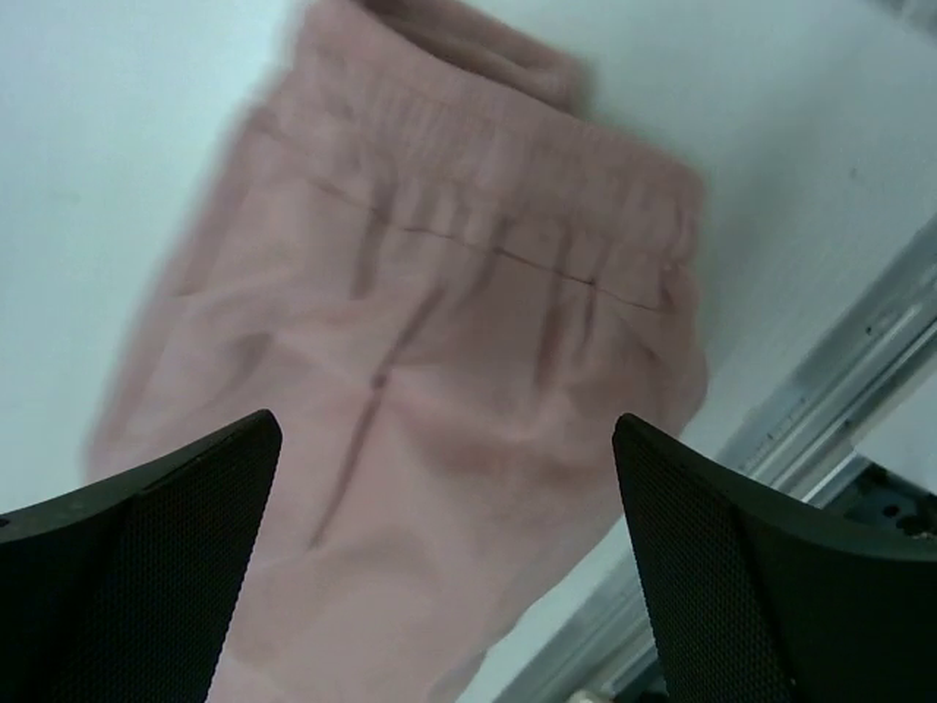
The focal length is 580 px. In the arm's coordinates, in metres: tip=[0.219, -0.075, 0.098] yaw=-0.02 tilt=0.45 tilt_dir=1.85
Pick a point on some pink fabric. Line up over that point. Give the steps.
Pink fabric: at (516, 245)
Where the gripper would land: (481, 316)
Error right in the image: about 0.011 m
Error up in the image: about 0.027 m
Image right, in the arm's axes = (cos(yaw), sin(yaw)) = (cos(-0.02), sin(-0.02)) = (1.000, -0.020)
Image up, in the arm's axes = (-sin(yaw), cos(yaw)) = (0.020, 1.000)
Move = error right * image right + error up * image up = 0.011 * (1.000, -0.020) + 0.027 * (0.020, 1.000) = (0.012, 0.027) m
Goal = tip + move = (0.219, -0.075) + (0.012, 0.027) = (0.231, -0.048) m
Length of the move = sqrt(0.012^2 + 0.027^2) = 0.030 m
Lined up before the move (within 0.02 m)? 0.030 >= 0.02, so no
